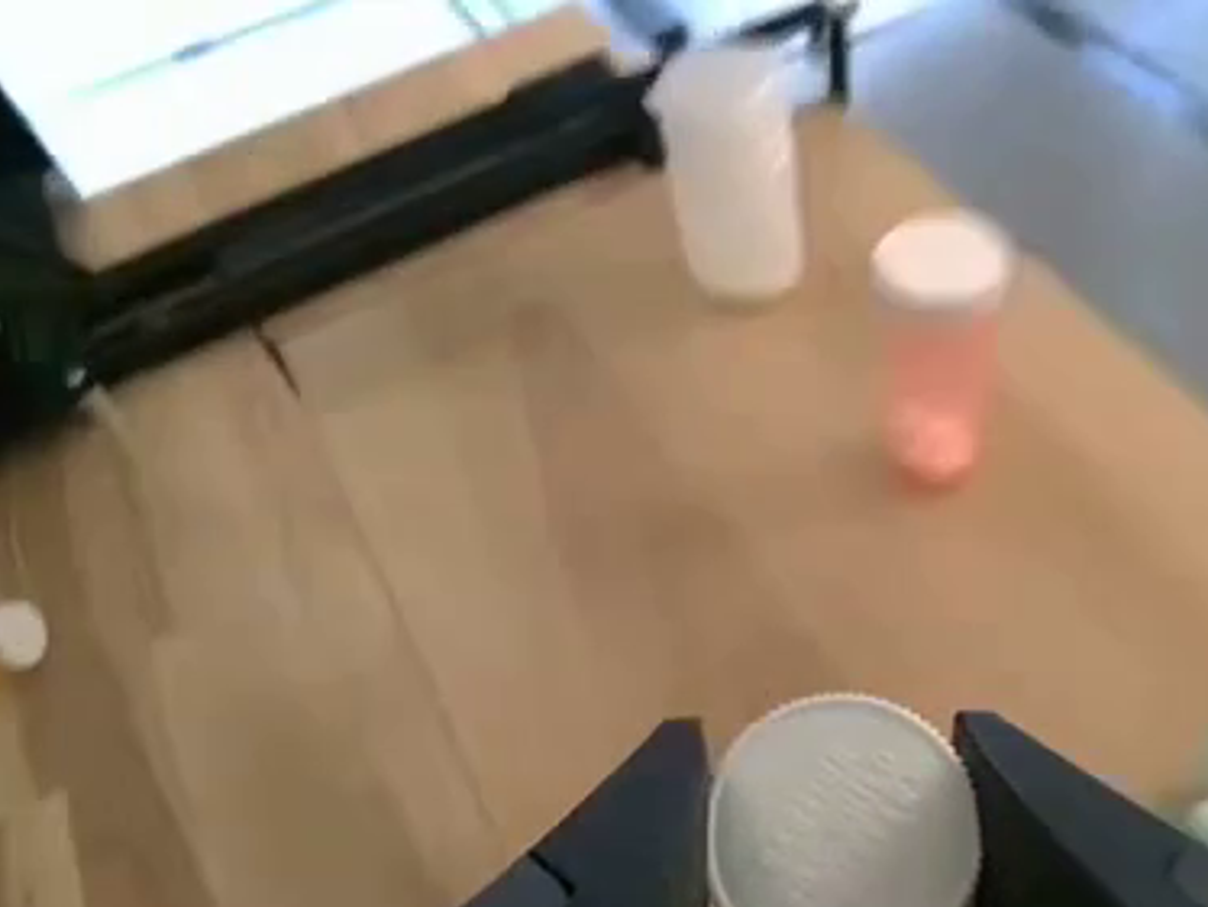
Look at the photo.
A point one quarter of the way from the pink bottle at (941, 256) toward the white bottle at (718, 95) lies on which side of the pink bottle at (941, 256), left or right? left
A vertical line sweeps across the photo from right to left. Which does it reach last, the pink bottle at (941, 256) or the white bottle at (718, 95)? the white bottle
